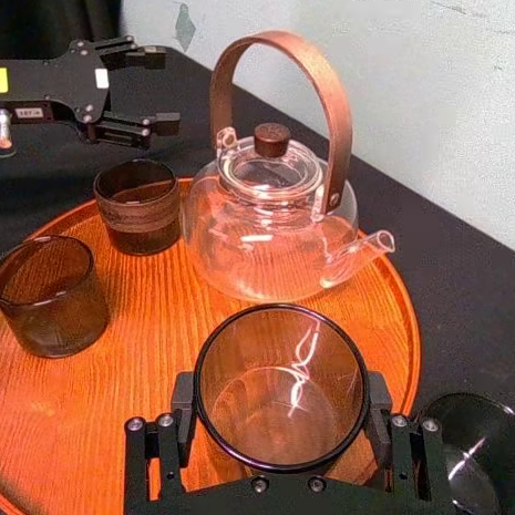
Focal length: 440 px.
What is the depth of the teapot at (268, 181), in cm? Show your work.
True span ≈ 18.4 cm
Endpoints: (225, 49), (307, 296)
Apparent span = √((307 - 225)² + (296 - 49)²) = 260 px
Distance from the camera = focal length × true span / apparent span = 440 × 18.4 / 260 = 31.1 cm
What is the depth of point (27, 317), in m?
0.269
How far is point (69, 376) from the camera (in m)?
0.294
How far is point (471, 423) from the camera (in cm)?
24.7
